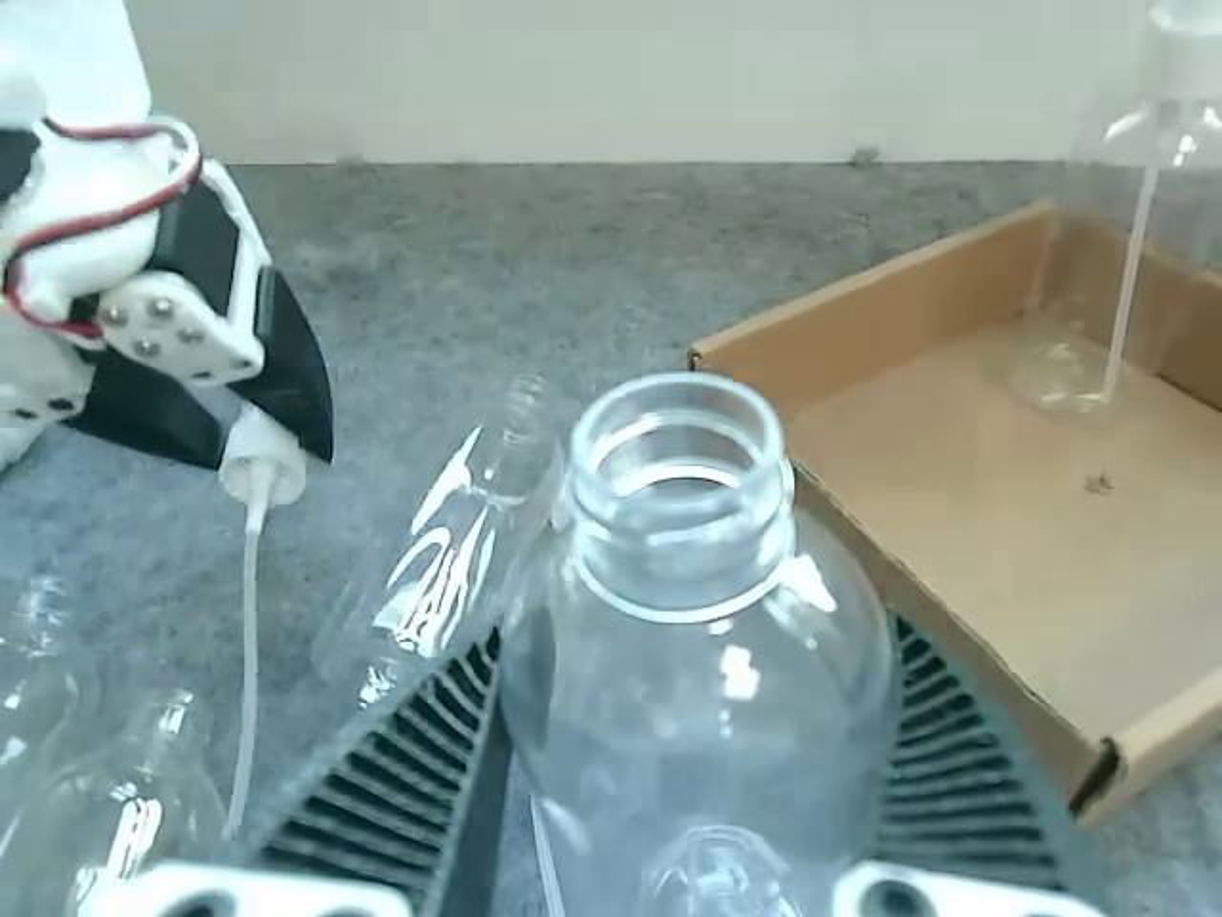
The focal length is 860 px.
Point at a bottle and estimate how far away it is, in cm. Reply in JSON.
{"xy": [697, 654], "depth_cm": 9.2}
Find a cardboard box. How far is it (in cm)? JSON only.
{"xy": [1066, 583], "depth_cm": 23.5}
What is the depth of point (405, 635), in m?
0.243
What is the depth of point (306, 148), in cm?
47.6
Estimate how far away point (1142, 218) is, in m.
0.238
